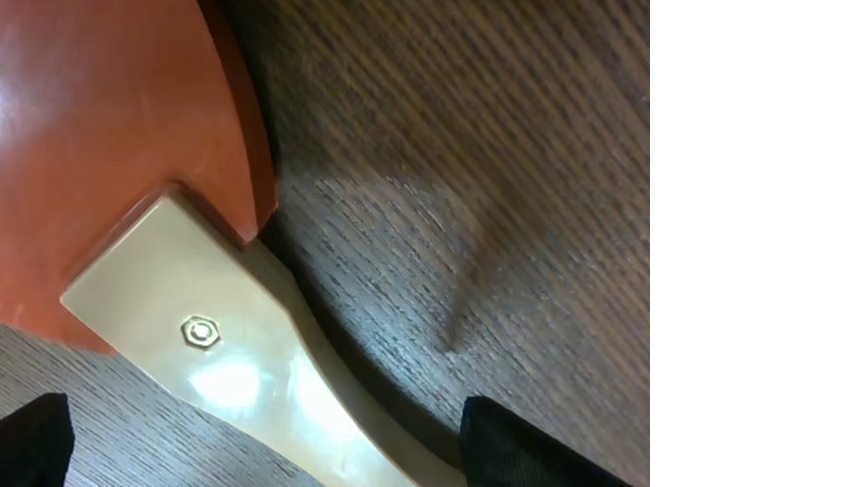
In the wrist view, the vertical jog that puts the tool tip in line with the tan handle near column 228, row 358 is 0.009 m up.
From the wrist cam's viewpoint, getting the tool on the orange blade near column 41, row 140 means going up.
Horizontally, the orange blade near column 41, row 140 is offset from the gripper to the left.
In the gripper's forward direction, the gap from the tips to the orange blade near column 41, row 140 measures 0.007 m.
